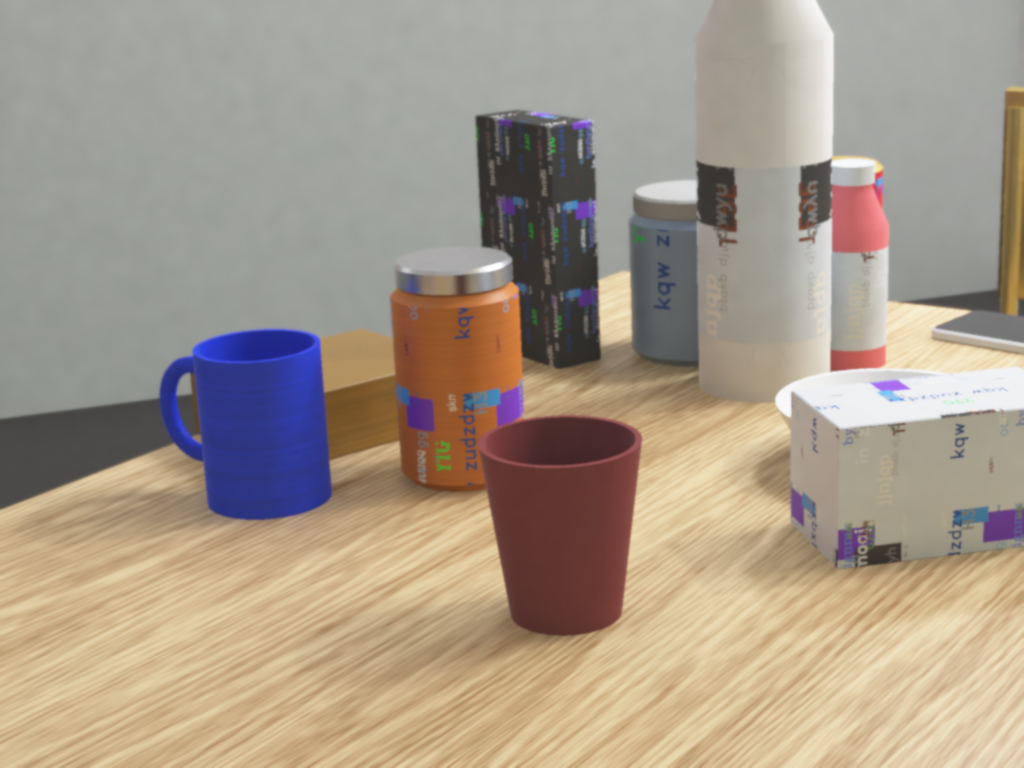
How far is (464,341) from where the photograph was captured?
96.2 cm

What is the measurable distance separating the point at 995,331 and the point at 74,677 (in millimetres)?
735

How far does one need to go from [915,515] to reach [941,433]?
0.044m

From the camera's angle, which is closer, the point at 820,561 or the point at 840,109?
the point at 820,561

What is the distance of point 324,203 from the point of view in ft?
14.079

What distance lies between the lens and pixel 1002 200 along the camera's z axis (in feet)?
9.279

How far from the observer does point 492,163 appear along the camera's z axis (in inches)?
48.89

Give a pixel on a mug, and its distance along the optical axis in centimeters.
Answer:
(256, 422), 94.8 centimeters

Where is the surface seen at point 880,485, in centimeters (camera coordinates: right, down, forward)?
(18.2, 5.0, 85.2)

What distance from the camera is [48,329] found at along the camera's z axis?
4.160 m

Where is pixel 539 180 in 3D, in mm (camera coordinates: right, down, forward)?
(19, -142, 1199)

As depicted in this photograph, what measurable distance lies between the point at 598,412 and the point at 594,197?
0.172 meters

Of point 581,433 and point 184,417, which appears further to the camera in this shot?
point 184,417

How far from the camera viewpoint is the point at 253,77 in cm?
415.6

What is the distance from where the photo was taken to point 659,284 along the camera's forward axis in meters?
1.204

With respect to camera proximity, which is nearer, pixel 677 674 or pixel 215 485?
pixel 677 674

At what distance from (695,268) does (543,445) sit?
0.388 meters

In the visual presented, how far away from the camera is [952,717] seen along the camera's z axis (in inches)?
27.95

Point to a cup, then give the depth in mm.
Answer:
(562, 518), 776 mm
